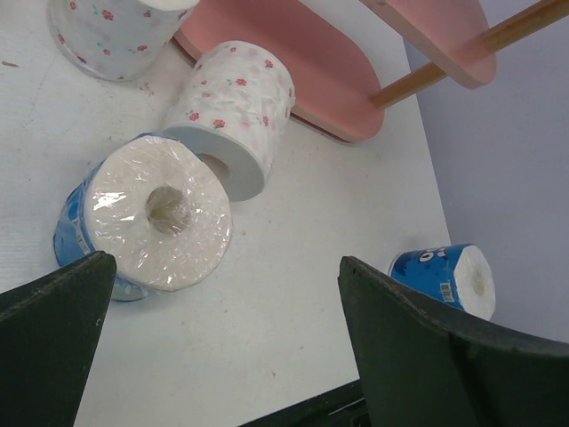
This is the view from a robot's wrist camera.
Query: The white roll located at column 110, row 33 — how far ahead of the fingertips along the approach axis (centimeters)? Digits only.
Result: 23.7
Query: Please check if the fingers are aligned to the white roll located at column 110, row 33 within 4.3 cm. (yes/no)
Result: No
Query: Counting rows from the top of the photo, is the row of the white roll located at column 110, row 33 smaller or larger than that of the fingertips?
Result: Smaller
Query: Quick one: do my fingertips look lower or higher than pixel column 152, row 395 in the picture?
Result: Higher
